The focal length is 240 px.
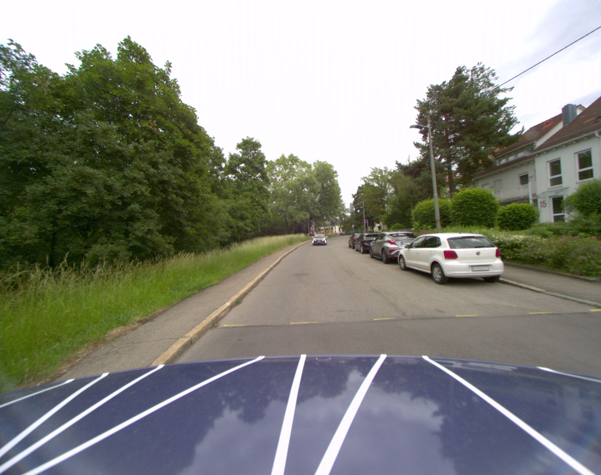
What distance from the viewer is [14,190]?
7.04 meters

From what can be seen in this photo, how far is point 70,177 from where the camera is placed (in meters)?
6.73

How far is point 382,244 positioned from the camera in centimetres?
1276

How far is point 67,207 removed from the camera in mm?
6833

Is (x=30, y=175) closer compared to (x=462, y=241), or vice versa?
(x=462, y=241)

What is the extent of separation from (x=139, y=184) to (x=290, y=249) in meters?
15.6

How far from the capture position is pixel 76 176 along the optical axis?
6724 mm

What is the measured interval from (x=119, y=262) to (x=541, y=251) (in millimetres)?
12508

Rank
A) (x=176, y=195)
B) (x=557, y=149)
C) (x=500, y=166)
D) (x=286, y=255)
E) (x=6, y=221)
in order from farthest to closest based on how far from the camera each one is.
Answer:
(x=500, y=166) > (x=557, y=149) > (x=286, y=255) > (x=176, y=195) > (x=6, y=221)

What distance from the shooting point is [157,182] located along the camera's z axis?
8839 millimetres

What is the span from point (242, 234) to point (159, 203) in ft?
68.0

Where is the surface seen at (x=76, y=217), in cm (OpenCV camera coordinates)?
(-649, -58, 699)

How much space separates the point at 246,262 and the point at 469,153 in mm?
23683

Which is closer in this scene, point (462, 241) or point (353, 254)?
point (462, 241)

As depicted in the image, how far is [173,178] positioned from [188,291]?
5.44m

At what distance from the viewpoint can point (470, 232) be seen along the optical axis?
6134 millimetres

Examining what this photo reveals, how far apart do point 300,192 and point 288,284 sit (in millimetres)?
43851

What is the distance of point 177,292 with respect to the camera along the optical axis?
7.19 m

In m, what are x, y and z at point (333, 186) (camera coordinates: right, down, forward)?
(7.39, -11.44, 53.01)

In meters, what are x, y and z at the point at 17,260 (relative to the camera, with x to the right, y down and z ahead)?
(-8.33, 0.68, 7.12)

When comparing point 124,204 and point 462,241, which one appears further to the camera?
point 124,204

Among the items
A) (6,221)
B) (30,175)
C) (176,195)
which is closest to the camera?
(6,221)

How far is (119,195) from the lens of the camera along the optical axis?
788cm
